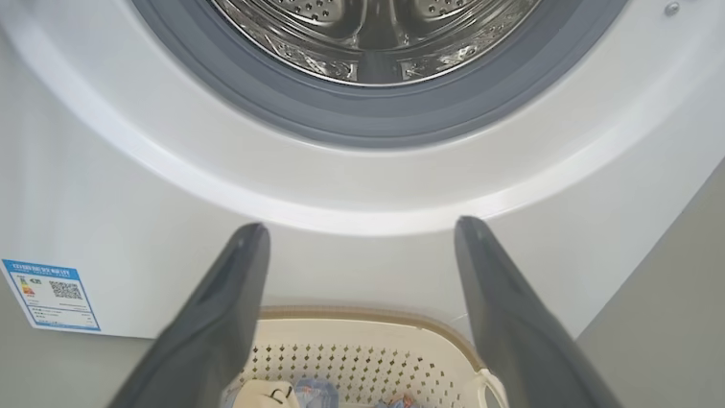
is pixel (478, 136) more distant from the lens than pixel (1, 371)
no

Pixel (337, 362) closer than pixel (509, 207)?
no

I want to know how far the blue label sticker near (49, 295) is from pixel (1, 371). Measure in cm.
10

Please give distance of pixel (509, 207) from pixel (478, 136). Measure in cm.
7

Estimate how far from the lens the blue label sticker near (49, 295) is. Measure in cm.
44

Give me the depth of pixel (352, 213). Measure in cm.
39

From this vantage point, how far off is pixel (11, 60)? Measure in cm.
28

